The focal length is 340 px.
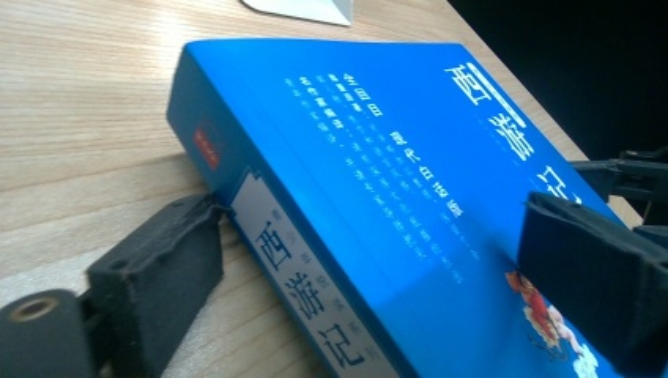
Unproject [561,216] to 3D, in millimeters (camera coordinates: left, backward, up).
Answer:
(-51, -77, -6)

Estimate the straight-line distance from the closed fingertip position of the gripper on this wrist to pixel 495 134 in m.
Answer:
0.077

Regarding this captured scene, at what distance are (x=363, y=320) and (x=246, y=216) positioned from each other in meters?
0.034

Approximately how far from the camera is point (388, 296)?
66 millimetres

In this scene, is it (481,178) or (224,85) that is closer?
(224,85)

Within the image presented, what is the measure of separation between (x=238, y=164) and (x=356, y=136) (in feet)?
0.097

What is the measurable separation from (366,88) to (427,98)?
0.113 ft

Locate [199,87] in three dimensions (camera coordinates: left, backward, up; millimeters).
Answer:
(32, -81, 24)

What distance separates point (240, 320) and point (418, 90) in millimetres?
97

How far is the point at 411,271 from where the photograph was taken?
7.0 cm

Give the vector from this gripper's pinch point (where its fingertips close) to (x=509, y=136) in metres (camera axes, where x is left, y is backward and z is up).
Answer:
(-0.071, -0.044, 0.032)

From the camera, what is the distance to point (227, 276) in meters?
0.100

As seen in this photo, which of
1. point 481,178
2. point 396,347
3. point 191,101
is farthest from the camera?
point 481,178

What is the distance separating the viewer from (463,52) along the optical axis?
0.629 feet

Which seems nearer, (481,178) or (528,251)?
(528,251)

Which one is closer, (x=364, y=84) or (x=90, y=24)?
(x=364, y=84)

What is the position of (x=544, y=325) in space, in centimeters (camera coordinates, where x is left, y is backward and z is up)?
(-5.0, -8.2, -3.3)

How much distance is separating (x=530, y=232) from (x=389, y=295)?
0.143ft

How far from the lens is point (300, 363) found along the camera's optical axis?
9.8 centimetres

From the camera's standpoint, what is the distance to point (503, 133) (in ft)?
0.508

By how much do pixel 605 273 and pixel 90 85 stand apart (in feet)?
0.483

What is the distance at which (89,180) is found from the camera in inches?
3.71

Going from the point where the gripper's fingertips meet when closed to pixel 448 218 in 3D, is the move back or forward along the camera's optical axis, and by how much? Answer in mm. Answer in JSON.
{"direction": "back", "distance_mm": 19}

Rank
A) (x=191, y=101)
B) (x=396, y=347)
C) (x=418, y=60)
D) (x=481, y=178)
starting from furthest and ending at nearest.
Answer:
(x=418, y=60), (x=481, y=178), (x=191, y=101), (x=396, y=347)

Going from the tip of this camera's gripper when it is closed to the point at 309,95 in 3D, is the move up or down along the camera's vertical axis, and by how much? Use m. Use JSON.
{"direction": "up", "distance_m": 0.031}

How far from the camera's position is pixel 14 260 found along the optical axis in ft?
0.252

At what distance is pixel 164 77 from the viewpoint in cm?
12.8
